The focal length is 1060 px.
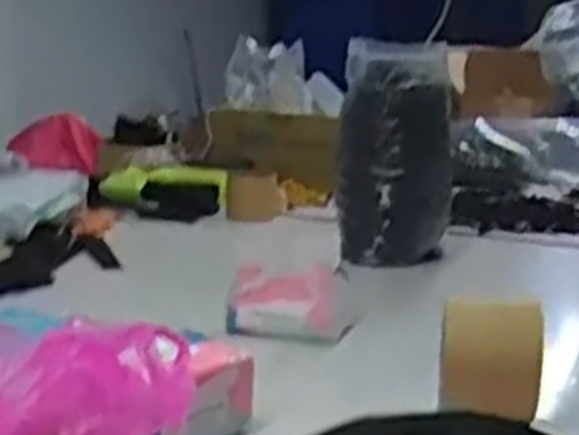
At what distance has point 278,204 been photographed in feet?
5.94

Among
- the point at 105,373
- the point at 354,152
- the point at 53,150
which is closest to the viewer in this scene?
the point at 105,373

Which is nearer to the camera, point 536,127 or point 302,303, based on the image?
point 302,303

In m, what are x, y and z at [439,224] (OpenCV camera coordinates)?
(0.200, 0.010, 1.435)

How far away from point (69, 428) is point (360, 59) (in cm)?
90.4

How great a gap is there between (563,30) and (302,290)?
1731mm

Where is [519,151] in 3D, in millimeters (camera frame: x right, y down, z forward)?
(456, -130, 2159)

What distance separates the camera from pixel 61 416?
62.1cm

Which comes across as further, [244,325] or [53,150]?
[53,150]

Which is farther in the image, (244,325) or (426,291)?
(426,291)

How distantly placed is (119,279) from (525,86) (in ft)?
4.51

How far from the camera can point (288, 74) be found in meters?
2.20

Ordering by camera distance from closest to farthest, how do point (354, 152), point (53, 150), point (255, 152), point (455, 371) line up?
point (455, 371)
point (354, 152)
point (255, 152)
point (53, 150)

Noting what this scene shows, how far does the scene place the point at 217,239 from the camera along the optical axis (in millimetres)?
1476

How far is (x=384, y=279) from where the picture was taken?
4.777 feet

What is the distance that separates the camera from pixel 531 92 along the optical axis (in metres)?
2.50

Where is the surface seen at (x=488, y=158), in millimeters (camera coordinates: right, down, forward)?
(401, -119, 2187)

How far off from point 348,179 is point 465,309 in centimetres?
61.7

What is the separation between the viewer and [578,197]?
214.0 centimetres

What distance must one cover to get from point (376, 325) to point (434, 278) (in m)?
0.10

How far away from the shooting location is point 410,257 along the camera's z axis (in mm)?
1460

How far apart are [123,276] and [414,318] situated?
1.361ft

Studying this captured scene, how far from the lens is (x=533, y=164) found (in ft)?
7.24
